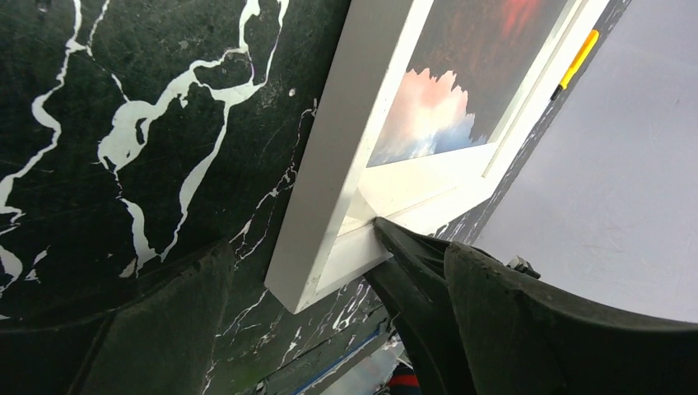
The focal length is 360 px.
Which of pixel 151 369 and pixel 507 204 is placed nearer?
pixel 151 369

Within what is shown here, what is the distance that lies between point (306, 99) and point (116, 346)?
10.1 cm

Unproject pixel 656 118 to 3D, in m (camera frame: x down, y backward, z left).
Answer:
(-0.153, -0.648, -0.579)

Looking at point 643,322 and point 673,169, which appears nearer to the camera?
point 643,322

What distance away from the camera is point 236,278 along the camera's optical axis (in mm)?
169

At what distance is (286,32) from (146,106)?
5.0 cm

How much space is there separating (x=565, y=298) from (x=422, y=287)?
0.118m

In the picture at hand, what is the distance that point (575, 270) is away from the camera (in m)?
0.730

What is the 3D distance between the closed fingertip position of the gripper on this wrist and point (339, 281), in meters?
0.067

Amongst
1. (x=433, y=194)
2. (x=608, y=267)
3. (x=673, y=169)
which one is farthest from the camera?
(x=608, y=267)

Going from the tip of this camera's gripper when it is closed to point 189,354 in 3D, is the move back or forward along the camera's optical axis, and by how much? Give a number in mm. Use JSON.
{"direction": "back", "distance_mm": 41}

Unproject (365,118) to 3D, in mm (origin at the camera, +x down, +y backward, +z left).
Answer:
(-31, -131, -9)

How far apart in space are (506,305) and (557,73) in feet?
1.220

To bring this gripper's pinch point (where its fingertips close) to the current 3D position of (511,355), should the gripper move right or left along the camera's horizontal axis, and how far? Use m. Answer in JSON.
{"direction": "right", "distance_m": 0.046}

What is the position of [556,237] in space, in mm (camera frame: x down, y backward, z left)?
(77, -747, -452)

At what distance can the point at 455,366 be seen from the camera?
0.191 m

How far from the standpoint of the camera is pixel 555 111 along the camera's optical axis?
2.250 feet

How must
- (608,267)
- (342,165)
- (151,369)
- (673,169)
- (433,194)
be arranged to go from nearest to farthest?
(151,369), (342,165), (433,194), (673,169), (608,267)

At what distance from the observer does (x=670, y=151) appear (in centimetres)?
63.9

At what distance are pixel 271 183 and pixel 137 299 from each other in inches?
3.02

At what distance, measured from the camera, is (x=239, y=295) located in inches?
7.04

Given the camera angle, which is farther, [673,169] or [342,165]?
[673,169]

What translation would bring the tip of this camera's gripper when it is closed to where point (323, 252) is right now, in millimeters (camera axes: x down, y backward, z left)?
(6, -15, 7)

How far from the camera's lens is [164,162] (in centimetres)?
10.7

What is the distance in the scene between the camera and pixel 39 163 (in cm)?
8.2

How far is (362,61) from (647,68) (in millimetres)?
792

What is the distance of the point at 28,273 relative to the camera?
0.309ft
